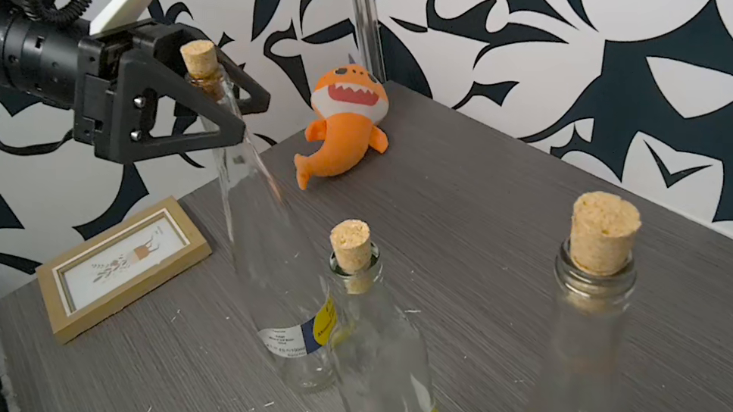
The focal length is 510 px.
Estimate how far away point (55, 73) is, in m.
0.325
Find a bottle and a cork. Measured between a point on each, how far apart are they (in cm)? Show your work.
Bottle: pixel (380, 354), depth ≈ 31.3 cm
Cork: pixel (607, 219), depth ≈ 17.0 cm
Difference across the image ≈ 12.4 cm
Depth difference = 31.3 − 17.0 = 14.3 cm
Distance = √(difference across the image² + depth difference²) = √(12.4² + 14.3²) = 18.9 cm
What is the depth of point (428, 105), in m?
0.936
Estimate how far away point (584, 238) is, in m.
0.172
